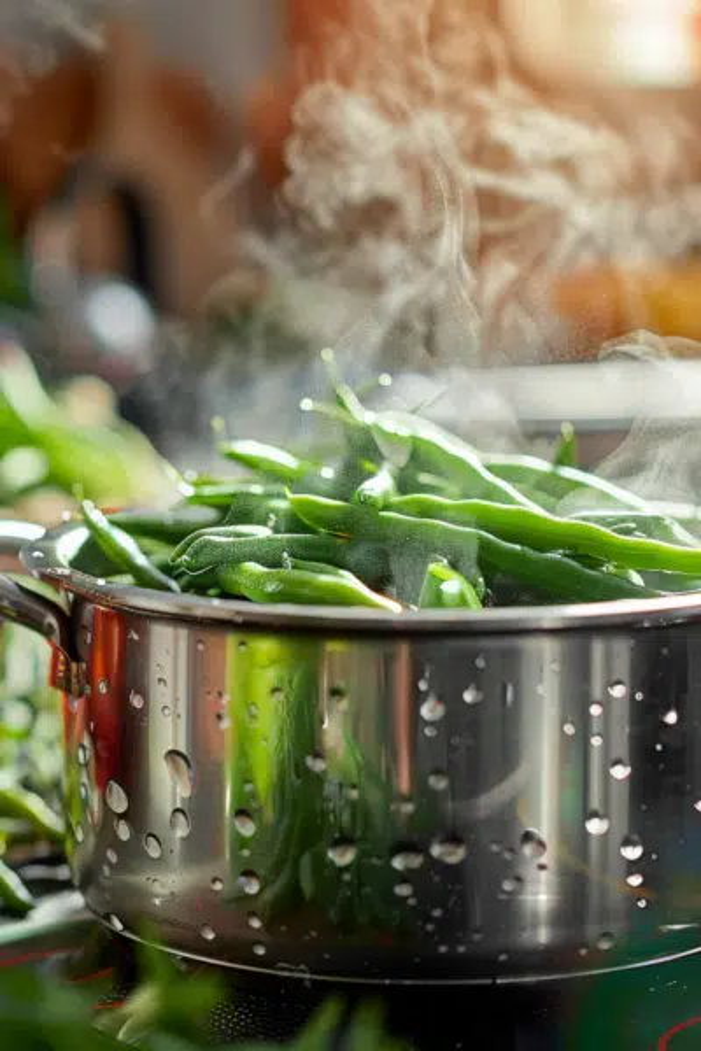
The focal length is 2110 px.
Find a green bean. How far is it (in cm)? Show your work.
Position in the image: (468, 550)
Edge pixels: (290, 498), (654, 596)
Size in pixels = √((654 - 290)² + (596 - 498)²) = 377 px
Real size ≈ 11.5 cm
Depth = focal length × real size / size in pixels = 2110 × 11.5 / 377 = 64.4 cm
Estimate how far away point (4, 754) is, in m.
0.75
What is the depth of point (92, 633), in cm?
62.0
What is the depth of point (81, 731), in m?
0.63
